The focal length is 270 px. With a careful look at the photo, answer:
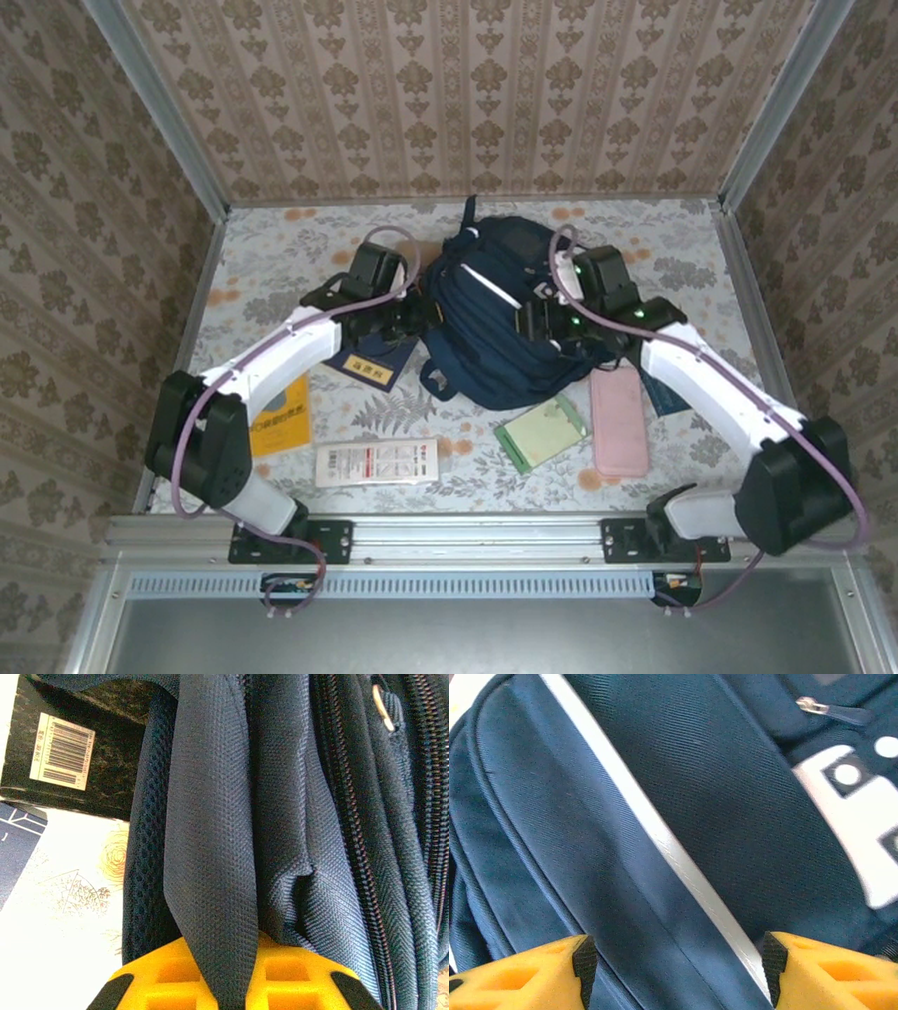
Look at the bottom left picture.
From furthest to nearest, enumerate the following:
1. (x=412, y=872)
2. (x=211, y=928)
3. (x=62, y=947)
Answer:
(x=62, y=947), (x=412, y=872), (x=211, y=928)

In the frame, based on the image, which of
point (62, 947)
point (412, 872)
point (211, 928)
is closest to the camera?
point (211, 928)

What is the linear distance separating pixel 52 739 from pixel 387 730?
6.92 inches

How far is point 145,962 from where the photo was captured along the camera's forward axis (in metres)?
0.068

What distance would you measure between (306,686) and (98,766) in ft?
0.461

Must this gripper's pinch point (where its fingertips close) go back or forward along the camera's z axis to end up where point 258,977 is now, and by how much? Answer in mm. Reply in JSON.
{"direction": "back", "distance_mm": 32}

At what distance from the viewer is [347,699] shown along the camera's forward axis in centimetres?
10.1

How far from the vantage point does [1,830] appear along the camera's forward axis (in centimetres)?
15.2

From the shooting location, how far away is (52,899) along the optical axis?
0.587ft

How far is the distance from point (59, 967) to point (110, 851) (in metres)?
0.086

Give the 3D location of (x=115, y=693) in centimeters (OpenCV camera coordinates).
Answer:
(-7.2, -9.6, 17.4)

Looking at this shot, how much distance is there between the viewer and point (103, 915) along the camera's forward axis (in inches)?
7.85

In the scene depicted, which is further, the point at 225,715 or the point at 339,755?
the point at 339,755

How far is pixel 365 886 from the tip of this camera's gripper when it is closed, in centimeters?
5.1

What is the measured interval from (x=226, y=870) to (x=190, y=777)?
28mm

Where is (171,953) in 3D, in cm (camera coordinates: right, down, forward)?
(-1.5, 3.0, 7.3)

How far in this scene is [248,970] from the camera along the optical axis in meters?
0.062

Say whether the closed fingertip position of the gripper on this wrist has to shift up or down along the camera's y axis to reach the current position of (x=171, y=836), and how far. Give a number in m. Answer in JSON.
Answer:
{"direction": "up", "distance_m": 0.036}

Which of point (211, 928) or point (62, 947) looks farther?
point (62, 947)

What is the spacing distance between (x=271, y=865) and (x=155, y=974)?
40 mm

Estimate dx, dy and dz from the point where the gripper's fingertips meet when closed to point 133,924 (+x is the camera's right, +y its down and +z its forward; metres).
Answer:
(-0.035, -0.006, 0.001)

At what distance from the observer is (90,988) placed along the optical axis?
0.197 metres

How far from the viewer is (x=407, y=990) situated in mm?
97

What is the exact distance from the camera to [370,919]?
95 mm

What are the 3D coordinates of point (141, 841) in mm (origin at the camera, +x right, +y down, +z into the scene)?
(-31, -1, 99)

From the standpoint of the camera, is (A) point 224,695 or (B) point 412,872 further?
(B) point 412,872

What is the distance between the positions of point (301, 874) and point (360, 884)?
34mm
